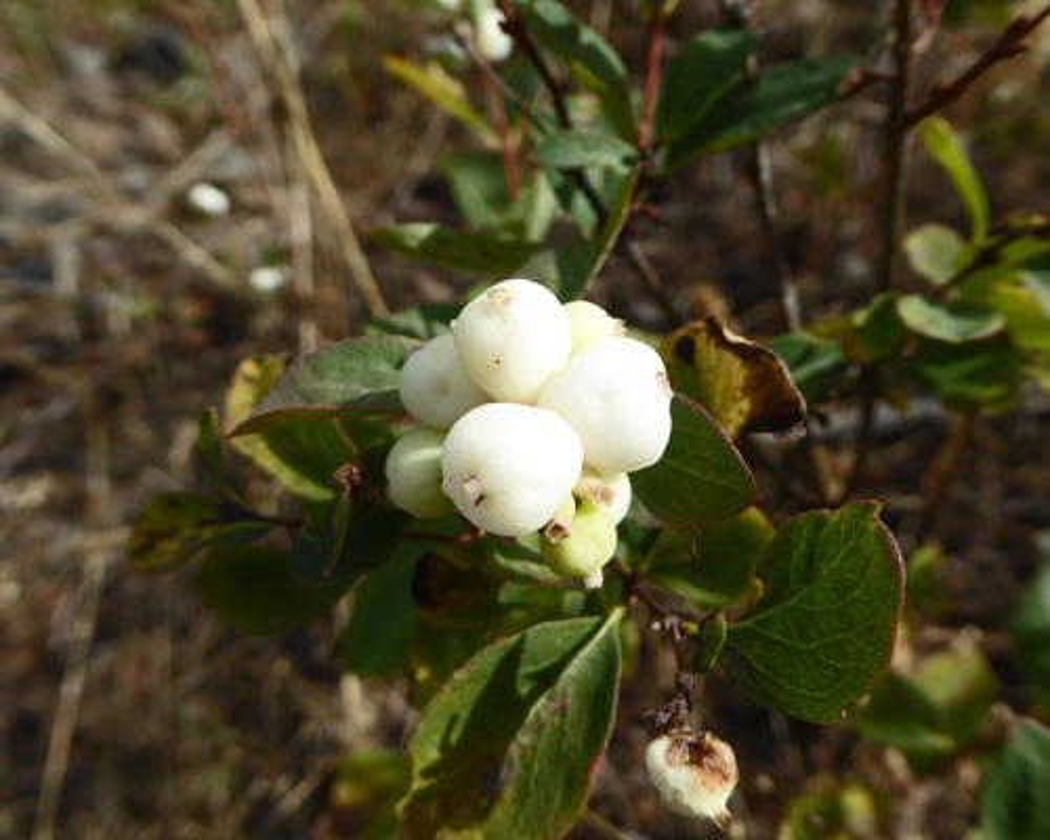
From this photo, how wide is the cluster of white berries in mm?
21 millimetres
How far does the camera sit from the cluster of white berries?
A: 86 millimetres
B: 130 millimetres
C: 198 millimetres
A
How wide do my fingers need to spread to hold the green leaf @ <820, 614> in mm?
13 millimetres
Would you mind estimating how wide the round white fruit @ <511, 467> is in mm?
11 millimetres
